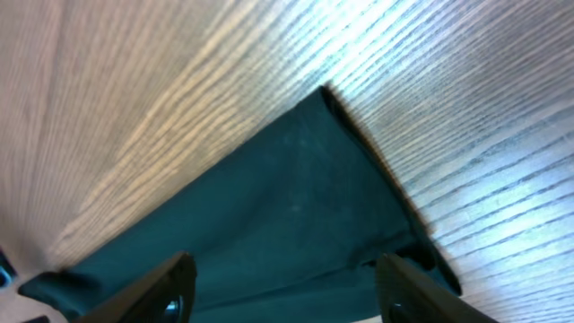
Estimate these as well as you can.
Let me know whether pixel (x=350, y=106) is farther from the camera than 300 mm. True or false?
false
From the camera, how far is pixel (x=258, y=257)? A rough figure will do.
258 mm
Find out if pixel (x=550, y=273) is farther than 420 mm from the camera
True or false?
false
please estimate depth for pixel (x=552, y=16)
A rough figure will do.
134 mm
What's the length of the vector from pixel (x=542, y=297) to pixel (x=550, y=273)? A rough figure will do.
19 mm
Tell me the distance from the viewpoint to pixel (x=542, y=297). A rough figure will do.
181 mm
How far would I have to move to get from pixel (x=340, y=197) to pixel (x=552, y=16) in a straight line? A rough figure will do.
141 mm
